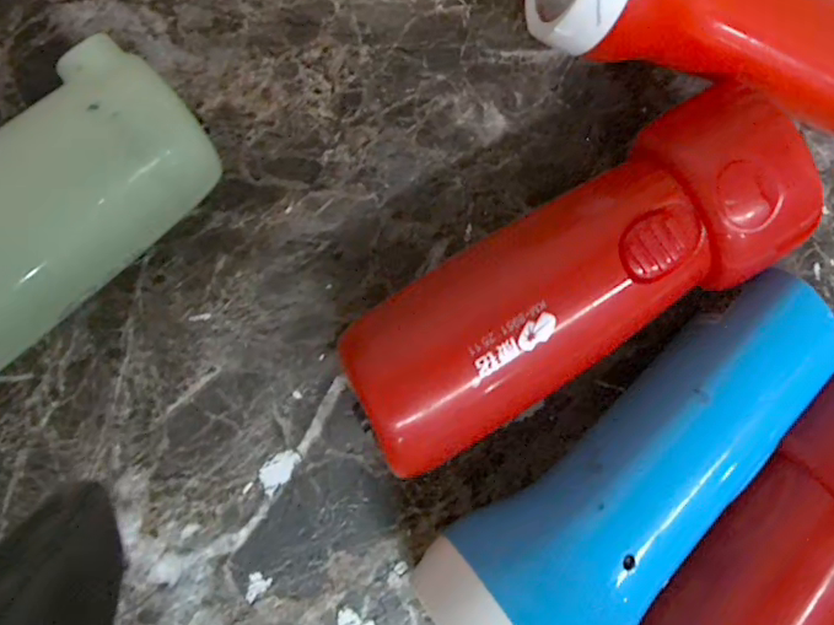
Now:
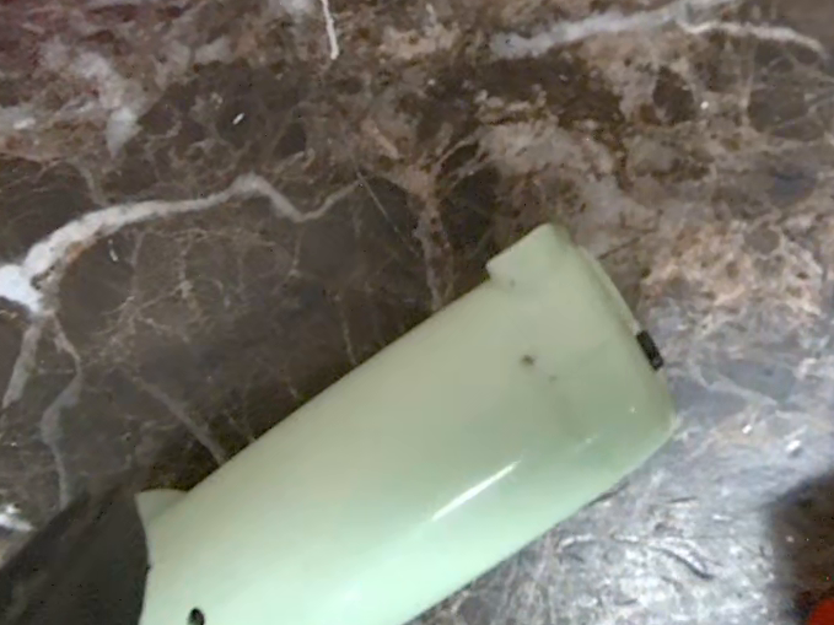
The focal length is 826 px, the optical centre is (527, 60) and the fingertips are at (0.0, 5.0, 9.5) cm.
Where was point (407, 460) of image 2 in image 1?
out of view
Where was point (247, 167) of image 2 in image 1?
out of view
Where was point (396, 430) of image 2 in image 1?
out of view
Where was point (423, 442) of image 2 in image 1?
[12, 202]
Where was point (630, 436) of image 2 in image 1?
[189, 162]
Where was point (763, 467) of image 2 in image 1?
[303, 235]
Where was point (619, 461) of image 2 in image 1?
[181, 187]
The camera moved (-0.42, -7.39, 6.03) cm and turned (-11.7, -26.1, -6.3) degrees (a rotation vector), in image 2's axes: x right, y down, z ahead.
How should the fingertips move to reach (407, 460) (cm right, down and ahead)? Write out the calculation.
In image 1: out of view, so can't triangulate
Depth ≈ 12.6 cm
Right of the camera ≈ -1.8 cm
Down from the camera ≈ 5.7 cm
From the fingertips = (right, down, depth) - fingertips = (-1.8, 5.7, 12.6) - (0.0, 5.0, 9.5) = (-1.8, 0.7, 3.1) cm
Would closing now pinch that exact spot? no
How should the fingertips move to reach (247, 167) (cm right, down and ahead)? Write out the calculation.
In image 1: out of view, so can't triangulate
Depth ≈ 16.2 cm
Right of the camera = (x - centre x) * depth / focal length = (247 - 527) * 16.2 / 826 = -5.5 cm
Down from the camera = (y - centre y) * depth / focal length = (167 - 60) * 16.2 / 826 = 2.1 cm
From the fingertips = (right, down, depth) - fingertips = (-5.5, 2.1, 16.2) - (0.0, 5.0, 9.5) = (-5.5, -2.9, 6.7) cm
Would closing now pinch that exact spot? no
